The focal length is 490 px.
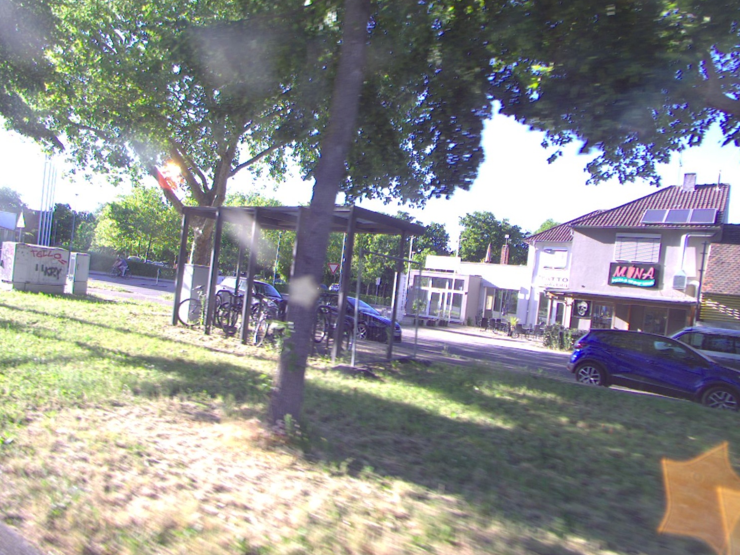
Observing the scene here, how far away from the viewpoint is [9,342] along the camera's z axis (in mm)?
6666

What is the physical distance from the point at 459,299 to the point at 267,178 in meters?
21.3

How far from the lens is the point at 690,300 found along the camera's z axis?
77.8 ft

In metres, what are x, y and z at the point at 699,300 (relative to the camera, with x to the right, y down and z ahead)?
(13.81, 0.95, 20.81)

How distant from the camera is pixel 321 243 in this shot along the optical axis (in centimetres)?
404

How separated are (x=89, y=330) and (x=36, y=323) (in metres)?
1.17

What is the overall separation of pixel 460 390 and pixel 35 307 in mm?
10024

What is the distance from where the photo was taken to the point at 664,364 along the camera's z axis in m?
11.2

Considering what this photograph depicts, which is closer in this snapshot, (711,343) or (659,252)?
(711,343)

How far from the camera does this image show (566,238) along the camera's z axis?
35.9 metres

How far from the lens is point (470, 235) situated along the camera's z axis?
3072 inches

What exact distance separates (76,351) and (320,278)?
182 inches

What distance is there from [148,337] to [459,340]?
1735 cm

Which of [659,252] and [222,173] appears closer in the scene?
[222,173]

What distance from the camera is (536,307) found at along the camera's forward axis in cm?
3652

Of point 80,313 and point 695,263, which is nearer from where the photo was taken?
point 80,313

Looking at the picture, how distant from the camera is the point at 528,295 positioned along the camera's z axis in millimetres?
36981

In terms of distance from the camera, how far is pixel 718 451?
548 centimetres

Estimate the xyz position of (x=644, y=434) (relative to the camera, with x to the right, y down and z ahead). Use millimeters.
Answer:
(3358, 1845, 5986)

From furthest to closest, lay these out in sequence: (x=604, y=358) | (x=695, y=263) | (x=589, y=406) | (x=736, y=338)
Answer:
(x=695, y=263) > (x=736, y=338) > (x=604, y=358) > (x=589, y=406)

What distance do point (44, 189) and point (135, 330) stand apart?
45703 mm

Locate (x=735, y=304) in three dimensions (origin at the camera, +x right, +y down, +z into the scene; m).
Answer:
(14.77, 1.05, 20.05)

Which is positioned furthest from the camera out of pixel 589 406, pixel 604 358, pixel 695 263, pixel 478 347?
pixel 695 263
